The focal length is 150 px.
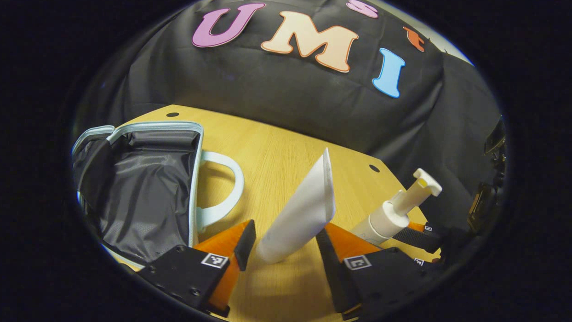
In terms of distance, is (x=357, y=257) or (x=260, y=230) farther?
(x=260, y=230)

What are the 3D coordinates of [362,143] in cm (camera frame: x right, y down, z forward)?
(34.3, -8.9, 59.8)

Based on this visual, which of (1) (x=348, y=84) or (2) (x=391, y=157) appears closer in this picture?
(1) (x=348, y=84)

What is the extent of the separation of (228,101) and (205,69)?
0.201 metres

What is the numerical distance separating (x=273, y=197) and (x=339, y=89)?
482 mm

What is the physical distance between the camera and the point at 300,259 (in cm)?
15.1

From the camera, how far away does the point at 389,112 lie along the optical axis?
0.494 m

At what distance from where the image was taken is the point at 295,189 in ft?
0.932

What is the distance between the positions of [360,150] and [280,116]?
1.308 feet

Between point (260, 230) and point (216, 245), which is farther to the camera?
point (260, 230)

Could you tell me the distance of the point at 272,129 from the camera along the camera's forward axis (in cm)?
53.9

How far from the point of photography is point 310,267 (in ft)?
0.461

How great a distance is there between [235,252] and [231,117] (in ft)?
1.869

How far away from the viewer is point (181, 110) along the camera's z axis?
0.488 m

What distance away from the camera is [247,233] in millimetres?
112

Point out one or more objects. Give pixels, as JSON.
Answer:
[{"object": "suitcase", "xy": [146, 187]}]

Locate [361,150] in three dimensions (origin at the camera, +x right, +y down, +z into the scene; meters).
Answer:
(0.352, -0.056, 0.620)

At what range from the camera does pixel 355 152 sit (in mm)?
600
